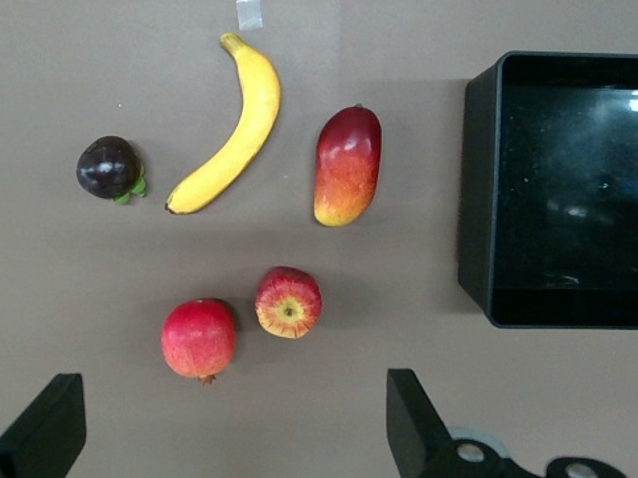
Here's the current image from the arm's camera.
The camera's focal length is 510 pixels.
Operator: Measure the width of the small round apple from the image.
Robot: 2.5 inches
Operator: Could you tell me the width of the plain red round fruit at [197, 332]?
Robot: 2.8 inches
